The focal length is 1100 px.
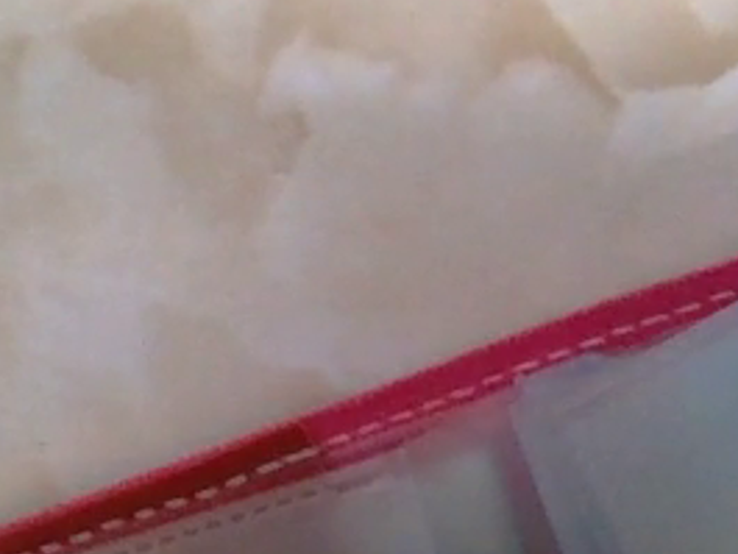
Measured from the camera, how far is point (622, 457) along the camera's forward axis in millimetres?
91

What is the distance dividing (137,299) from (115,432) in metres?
0.013

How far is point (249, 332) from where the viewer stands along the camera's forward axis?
0.099m

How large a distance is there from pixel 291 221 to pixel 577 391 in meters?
0.029

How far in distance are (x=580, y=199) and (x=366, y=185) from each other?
0.74 inches

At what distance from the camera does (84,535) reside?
99 mm

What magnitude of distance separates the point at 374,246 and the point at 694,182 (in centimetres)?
2.8

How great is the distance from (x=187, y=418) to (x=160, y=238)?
0.017 metres

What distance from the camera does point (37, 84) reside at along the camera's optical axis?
98mm

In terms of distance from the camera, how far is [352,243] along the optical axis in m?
0.098

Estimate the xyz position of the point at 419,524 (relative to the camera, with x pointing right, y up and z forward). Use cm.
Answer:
(0.4, -2.2, 9.5)

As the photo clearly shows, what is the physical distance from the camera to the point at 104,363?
100 mm

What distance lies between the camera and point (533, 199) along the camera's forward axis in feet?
0.317

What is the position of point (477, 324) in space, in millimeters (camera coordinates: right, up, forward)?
(10, -4, 98)

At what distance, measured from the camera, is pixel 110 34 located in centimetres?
9.7

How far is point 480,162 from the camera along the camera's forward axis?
0.317ft

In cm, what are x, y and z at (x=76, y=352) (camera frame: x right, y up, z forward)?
(-2.7, -0.7, 10.0)
